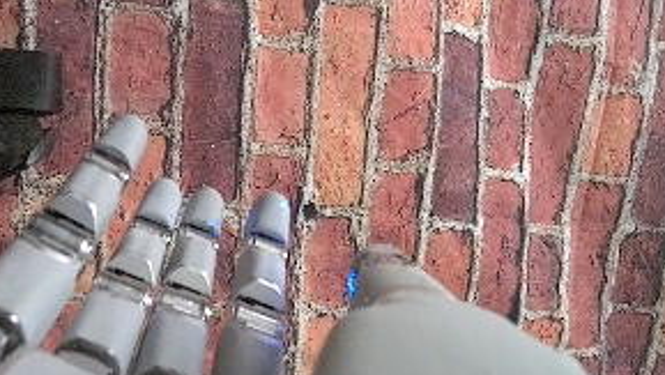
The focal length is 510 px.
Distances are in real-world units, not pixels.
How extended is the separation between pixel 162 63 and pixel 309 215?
204 millimetres

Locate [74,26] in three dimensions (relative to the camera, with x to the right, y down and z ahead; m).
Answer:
(-0.234, -0.136, 0.446)

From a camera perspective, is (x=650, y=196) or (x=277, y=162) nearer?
(x=277, y=162)

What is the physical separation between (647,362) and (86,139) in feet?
2.400

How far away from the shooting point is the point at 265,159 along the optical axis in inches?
20.64

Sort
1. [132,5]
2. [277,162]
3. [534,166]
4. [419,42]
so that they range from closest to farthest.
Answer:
[132,5] < [277,162] < [419,42] < [534,166]

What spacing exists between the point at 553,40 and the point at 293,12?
0.309 meters

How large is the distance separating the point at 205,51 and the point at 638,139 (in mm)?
519

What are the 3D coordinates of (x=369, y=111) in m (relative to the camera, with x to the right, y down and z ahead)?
(0.031, -0.070, 0.571)

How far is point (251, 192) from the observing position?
518 millimetres

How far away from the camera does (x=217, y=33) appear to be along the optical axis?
504mm

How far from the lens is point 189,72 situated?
49.2 cm

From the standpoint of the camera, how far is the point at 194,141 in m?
0.493

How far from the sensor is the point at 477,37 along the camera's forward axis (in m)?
0.633

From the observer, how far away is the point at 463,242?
0.623 metres

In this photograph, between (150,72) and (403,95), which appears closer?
(150,72)

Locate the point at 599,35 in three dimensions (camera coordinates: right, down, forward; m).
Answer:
(0.285, -0.150, 0.690)

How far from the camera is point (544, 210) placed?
2.209ft

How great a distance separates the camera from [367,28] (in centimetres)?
56.8

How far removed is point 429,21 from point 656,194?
1.152 feet

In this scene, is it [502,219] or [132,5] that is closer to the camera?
[132,5]

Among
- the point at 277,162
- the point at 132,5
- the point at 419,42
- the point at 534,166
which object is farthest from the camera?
the point at 534,166

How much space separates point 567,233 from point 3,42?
643mm
